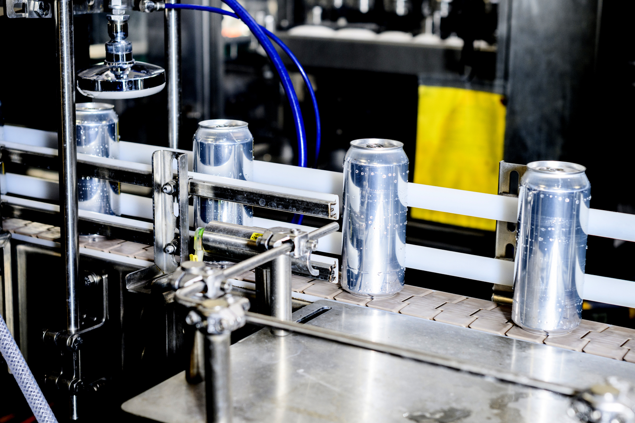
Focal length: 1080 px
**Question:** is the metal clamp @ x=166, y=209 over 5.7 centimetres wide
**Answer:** no

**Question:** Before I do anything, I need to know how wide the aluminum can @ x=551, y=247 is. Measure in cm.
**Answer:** 6.1

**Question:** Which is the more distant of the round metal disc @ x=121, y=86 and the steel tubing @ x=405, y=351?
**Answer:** round metal disc

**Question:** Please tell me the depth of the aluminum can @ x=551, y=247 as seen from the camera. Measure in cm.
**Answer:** 95.9

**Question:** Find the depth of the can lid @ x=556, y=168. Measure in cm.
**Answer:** 97.9

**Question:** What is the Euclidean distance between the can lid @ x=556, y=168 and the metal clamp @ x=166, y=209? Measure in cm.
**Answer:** 38.6

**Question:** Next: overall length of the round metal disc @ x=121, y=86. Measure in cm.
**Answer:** 8.8

